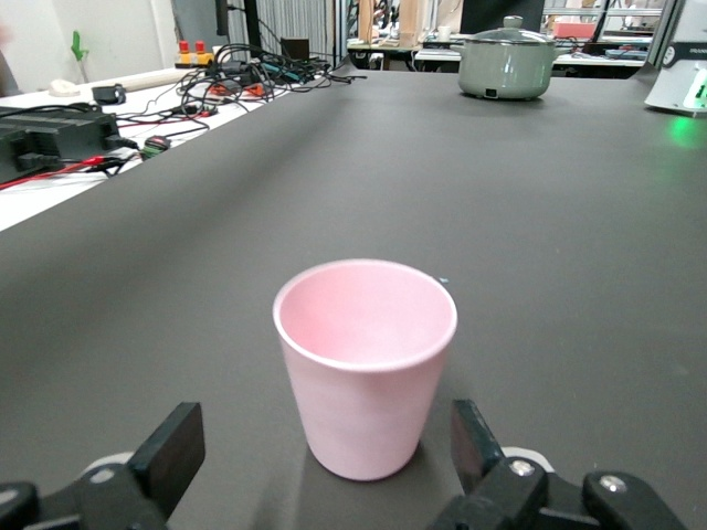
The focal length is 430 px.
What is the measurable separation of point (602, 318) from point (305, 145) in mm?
549

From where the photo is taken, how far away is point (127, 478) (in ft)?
0.34

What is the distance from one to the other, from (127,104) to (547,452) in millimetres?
1190

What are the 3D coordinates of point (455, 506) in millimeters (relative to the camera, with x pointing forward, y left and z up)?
(87, -20, -48)

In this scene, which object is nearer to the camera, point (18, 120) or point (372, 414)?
point (372, 414)

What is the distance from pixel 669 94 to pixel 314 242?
1044 millimetres

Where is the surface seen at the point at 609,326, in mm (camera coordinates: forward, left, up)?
(303, -180, -40)

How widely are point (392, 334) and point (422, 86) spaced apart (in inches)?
51.28

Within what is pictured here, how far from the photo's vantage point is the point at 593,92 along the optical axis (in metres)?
1.28

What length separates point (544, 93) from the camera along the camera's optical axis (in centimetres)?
116.4

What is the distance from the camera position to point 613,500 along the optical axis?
9.3 centimetres

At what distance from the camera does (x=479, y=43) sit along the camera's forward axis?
3.586 ft

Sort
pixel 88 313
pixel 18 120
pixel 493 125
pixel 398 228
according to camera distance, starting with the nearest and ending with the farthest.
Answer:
1. pixel 88 313
2. pixel 398 228
3. pixel 18 120
4. pixel 493 125

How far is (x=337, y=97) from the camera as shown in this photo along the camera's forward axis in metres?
1.15

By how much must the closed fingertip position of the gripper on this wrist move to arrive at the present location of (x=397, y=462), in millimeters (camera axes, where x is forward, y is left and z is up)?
(33, -29, -27)

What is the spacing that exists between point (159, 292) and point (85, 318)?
53mm

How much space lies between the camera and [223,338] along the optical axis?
0.946 feet

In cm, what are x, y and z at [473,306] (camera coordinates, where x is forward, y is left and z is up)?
(32.3, -8.8, -2.8)

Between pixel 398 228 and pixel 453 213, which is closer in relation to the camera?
pixel 398 228

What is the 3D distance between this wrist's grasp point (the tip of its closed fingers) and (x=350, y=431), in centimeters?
1.4

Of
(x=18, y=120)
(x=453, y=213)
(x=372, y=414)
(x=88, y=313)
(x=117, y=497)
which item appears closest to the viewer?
(x=117, y=497)

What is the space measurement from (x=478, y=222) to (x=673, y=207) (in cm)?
24.8

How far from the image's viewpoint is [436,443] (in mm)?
220

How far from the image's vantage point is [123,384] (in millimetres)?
251

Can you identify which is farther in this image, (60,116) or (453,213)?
(60,116)

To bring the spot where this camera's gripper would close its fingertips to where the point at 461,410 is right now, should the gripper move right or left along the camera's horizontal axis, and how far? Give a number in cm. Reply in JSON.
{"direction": "right", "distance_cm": 4.6}

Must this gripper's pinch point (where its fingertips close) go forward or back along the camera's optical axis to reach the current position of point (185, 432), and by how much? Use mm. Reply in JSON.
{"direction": "back", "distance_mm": 29}
